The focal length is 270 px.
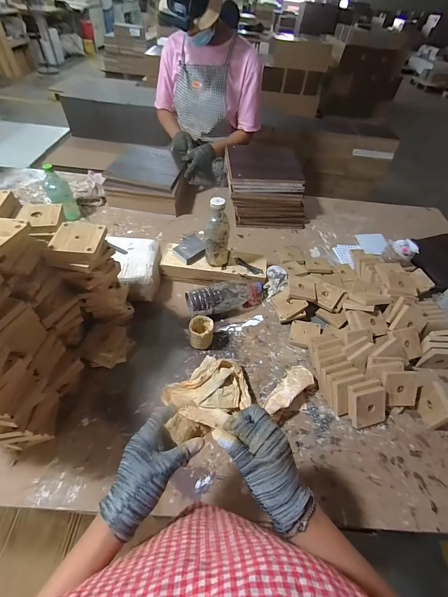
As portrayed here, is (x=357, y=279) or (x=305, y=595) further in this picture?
(x=357, y=279)

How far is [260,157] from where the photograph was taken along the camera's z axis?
135.0 centimetres

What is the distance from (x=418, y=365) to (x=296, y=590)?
76.4 centimetres

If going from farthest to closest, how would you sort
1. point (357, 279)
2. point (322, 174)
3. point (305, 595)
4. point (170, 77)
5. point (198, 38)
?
1. point (322, 174)
2. point (170, 77)
3. point (198, 38)
4. point (357, 279)
5. point (305, 595)

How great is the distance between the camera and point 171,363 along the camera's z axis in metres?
0.710

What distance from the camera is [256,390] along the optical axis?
2.212 ft

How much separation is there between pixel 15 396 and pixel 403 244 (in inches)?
44.82

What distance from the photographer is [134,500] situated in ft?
0.997

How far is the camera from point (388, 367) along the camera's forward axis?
660mm

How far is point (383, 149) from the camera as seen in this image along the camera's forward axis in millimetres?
1886

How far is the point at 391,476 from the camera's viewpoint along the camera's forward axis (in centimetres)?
56.7

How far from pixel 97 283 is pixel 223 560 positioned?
0.489 m

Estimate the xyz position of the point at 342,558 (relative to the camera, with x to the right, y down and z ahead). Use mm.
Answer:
(134, 294, 301)

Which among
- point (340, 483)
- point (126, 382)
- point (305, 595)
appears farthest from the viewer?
point (126, 382)

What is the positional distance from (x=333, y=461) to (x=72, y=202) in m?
1.185

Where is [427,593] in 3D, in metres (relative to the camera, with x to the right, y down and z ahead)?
(0.798, 1.157, 1.047)

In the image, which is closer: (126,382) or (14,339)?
(14,339)

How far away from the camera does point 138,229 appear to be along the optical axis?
1.064m

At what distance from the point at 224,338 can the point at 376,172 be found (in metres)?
1.861

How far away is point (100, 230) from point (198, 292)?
32.3cm

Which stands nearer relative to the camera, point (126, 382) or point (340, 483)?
point (340, 483)

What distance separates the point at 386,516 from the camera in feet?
1.671

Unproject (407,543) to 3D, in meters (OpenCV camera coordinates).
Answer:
(0.768, 1.026, 1.117)
